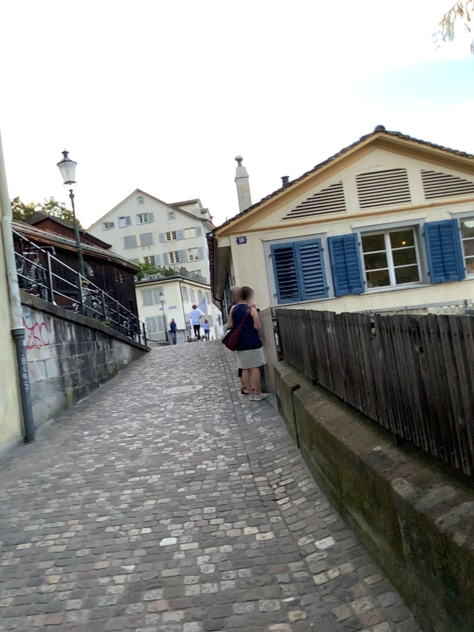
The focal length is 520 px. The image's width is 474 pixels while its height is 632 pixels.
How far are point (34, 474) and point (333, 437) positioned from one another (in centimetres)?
307

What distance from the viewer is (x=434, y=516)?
1886 millimetres

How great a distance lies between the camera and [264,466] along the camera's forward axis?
4.38 m

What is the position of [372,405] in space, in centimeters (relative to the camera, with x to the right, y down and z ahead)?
(75, 52, 286)

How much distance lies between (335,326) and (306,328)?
87 cm

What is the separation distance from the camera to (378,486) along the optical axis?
8.03ft

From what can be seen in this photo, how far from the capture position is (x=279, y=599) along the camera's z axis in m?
2.49

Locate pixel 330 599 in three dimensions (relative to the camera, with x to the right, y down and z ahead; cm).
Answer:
(44, 135, 243)

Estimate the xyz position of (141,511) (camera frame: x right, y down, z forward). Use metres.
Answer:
(-0.68, 1.43, 3.71)

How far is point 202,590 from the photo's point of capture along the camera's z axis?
8.62 ft

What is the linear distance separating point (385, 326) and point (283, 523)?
1.55 m

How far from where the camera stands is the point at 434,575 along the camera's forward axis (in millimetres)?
1875

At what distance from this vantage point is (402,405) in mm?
2395

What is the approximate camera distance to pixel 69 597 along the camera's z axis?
268 cm

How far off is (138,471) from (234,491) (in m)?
1.09

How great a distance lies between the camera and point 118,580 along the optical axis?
280 cm
